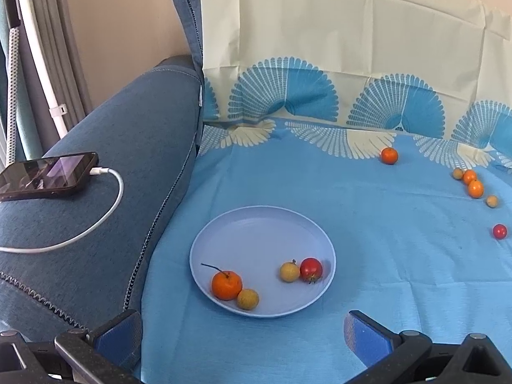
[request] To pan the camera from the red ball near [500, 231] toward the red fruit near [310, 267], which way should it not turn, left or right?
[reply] Right
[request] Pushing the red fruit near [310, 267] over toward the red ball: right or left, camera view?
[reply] Right
